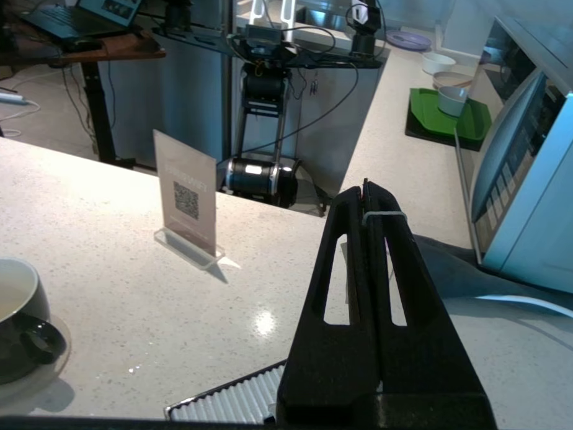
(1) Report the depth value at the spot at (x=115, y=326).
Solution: About 47.2 centimetres
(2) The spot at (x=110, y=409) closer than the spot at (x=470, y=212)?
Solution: Yes
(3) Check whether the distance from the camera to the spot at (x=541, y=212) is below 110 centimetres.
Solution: Yes
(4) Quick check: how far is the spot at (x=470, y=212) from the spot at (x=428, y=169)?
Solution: About 21.2 centimetres
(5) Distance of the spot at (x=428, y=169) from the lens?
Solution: About 78.9 centimetres
